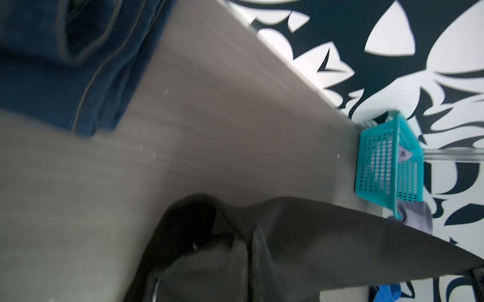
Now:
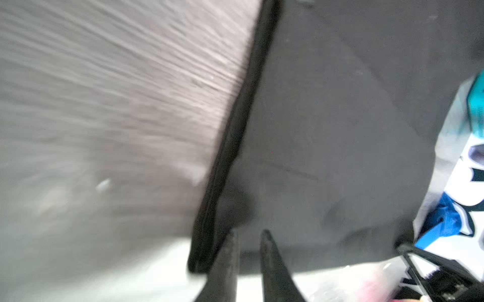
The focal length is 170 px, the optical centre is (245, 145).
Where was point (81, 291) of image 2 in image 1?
out of view
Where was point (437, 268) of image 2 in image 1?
out of view
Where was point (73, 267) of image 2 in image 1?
out of view
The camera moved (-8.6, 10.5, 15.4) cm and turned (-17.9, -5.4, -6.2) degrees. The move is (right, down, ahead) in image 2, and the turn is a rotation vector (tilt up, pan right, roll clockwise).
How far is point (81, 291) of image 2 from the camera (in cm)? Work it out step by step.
In image 1: out of view, so can't triangulate
Depth ≈ 7.4 cm
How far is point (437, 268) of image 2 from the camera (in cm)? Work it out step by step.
In image 1: out of view, so can't triangulate
Depth ≈ 25.2 cm
